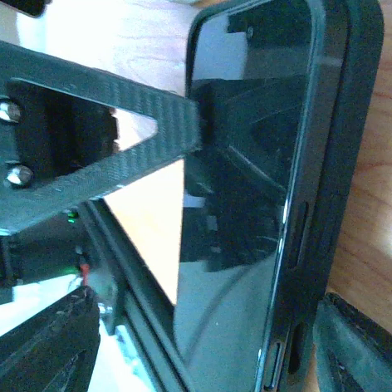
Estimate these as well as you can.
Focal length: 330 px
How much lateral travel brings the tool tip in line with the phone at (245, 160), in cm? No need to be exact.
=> 1 centimeter right
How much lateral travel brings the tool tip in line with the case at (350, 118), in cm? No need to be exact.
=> 3 centimeters right
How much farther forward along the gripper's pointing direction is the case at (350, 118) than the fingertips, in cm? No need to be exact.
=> 1 centimeter
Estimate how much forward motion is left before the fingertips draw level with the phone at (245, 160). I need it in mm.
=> 24 millimeters
